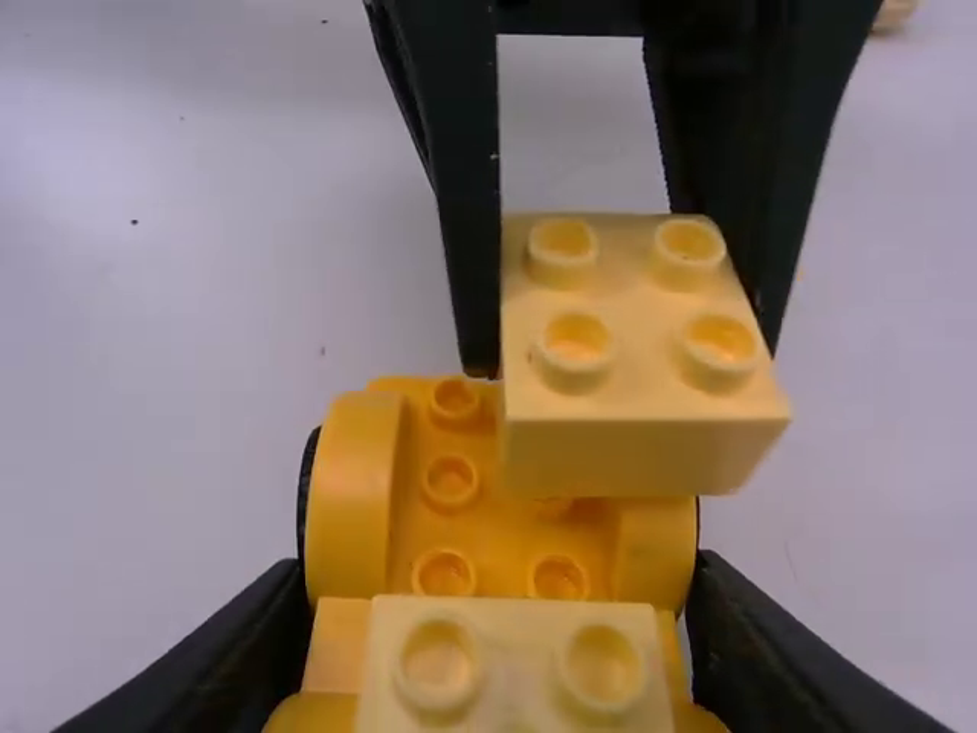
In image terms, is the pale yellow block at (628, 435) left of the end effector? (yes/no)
No
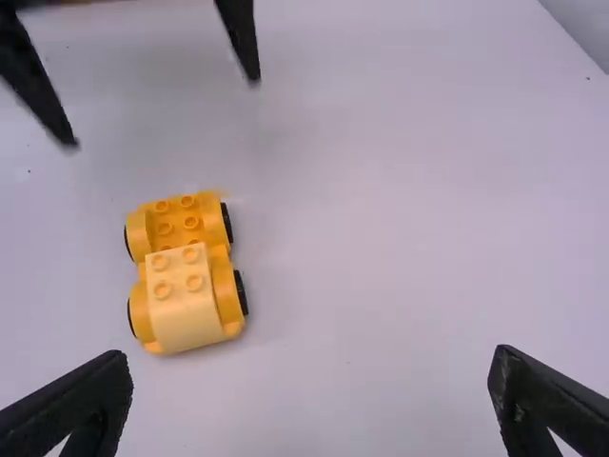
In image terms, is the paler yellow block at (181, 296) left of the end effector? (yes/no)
Yes
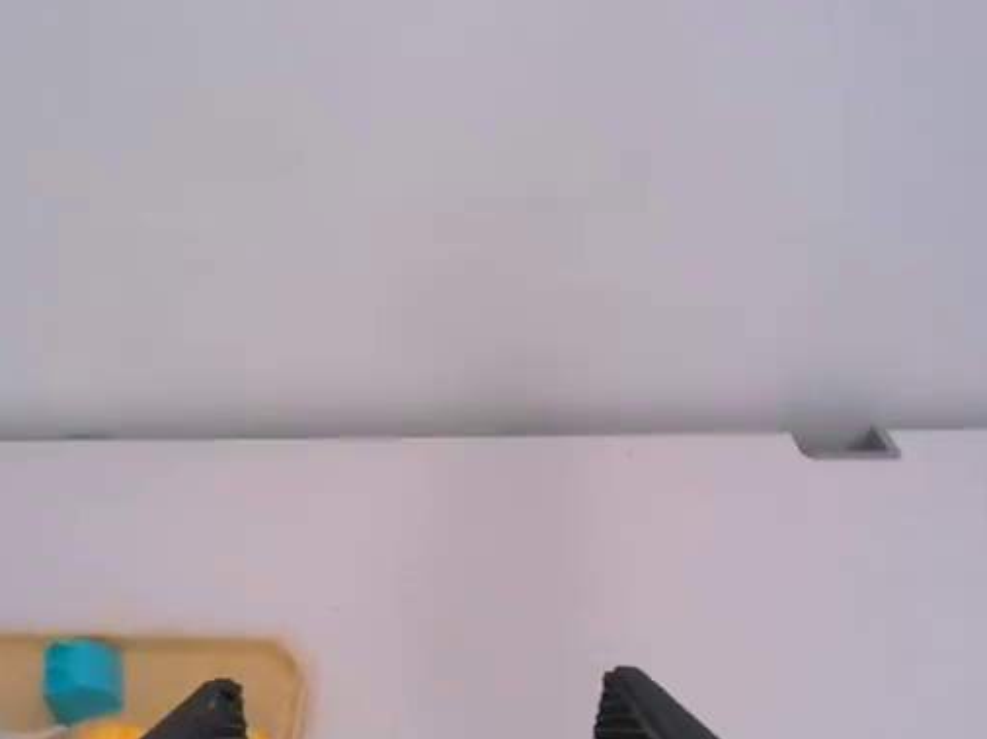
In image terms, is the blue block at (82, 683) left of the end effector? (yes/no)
Yes
